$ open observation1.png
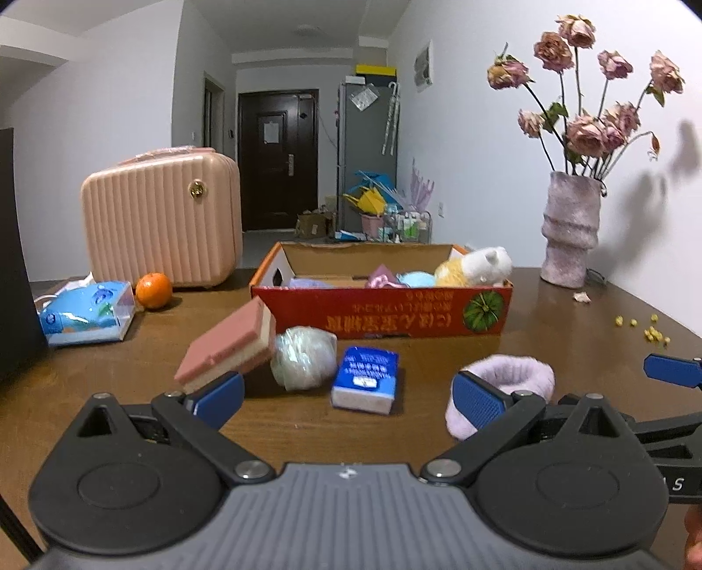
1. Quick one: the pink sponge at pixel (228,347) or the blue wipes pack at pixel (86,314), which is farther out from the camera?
The blue wipes pack
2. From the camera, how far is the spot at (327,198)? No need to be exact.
Around 473 cm
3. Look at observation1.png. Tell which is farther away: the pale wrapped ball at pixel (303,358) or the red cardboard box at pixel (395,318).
The red cardboard box
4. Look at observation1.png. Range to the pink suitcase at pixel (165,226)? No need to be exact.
Around 49 cm
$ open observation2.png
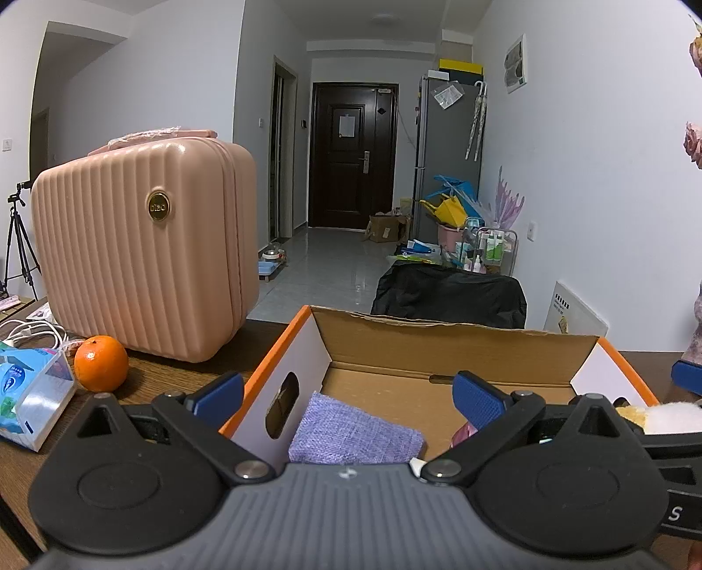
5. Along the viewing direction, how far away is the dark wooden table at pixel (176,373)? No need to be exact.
Around 32 cm
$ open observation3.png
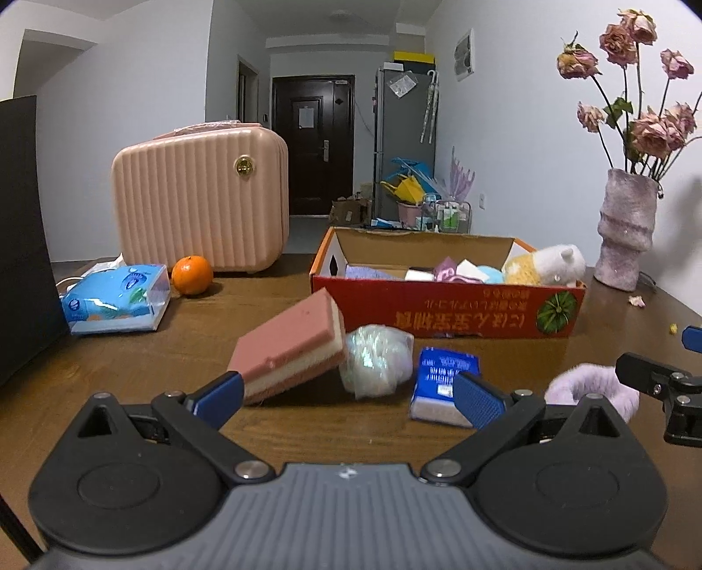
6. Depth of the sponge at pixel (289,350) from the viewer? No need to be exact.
Around 23 cm
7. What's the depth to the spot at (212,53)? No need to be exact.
Around 206 cm
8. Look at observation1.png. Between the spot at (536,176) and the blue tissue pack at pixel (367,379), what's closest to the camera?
The blue tissue pack at pixel (367,379)
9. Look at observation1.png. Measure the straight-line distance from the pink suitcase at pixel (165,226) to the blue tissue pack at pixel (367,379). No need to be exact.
Around 43 cm
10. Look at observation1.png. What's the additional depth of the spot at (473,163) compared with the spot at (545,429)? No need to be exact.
Around 138 cm
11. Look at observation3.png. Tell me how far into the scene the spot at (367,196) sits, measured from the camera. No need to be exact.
Around 443 cm
